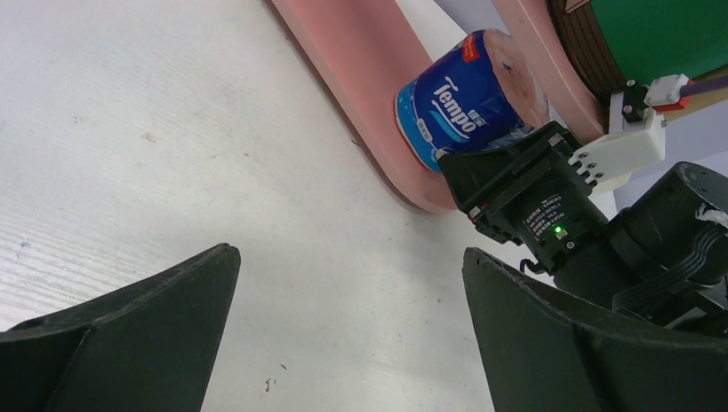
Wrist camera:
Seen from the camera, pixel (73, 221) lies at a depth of 0.223 metres.
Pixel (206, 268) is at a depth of 0.120 metres.
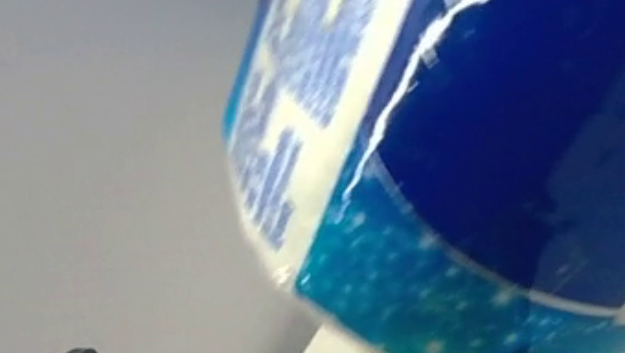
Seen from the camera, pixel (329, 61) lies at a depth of 0.123 metres.
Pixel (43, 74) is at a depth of 0.228 metres.
